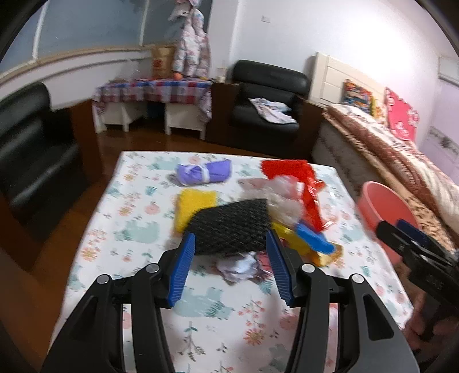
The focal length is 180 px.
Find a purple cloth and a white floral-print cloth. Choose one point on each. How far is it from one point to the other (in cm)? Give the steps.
Purple cloth: at (212, 171), depth: about 30.7 cm
White floral-print cloth: at (222, 326), depth: about 14.0 cm
Offset in the image plane: about 17.2 cm
Depth offset = 30.7 - 14.0 = 16.7 cm
Total distance = sqrt(offset in the image plane^2 + depth offset^2) = sqrt(17.2^2 + 16.7^2) = 24.0 cm
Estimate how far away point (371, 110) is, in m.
1.36
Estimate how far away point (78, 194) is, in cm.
77.8
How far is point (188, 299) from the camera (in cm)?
15.9
